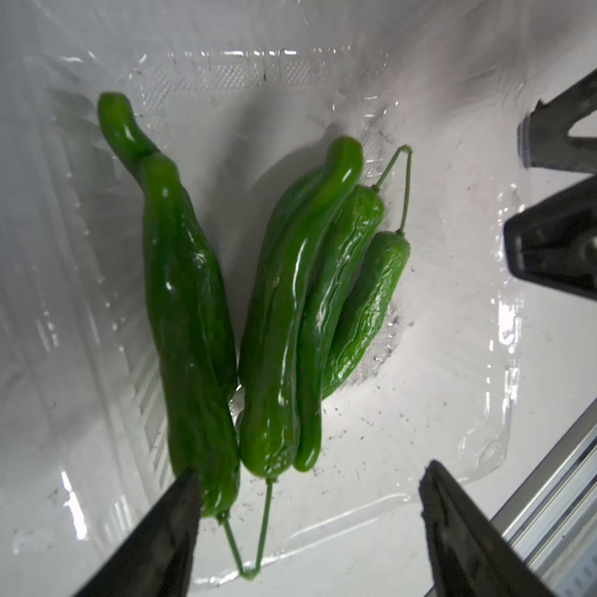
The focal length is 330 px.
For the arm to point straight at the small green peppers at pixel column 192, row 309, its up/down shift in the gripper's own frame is 1.5 inches up.
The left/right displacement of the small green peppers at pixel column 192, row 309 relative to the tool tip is 1.4 inches left.
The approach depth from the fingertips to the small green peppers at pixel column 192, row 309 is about 1.1 inches.
